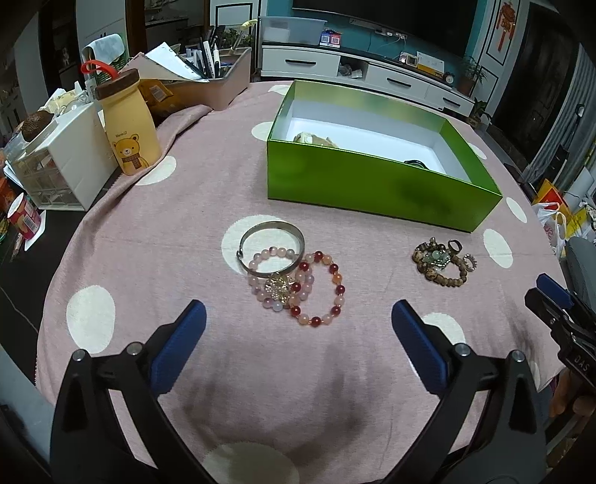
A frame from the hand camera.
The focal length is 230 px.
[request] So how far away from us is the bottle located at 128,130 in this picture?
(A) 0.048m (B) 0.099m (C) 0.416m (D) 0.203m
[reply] D
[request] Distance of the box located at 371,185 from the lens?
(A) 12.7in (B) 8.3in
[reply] B
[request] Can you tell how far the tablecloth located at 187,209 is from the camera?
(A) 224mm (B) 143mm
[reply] A
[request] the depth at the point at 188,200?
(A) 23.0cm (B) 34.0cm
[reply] A
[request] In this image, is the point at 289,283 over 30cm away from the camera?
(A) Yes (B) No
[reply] B
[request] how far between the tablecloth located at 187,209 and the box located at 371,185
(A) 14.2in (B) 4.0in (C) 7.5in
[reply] C
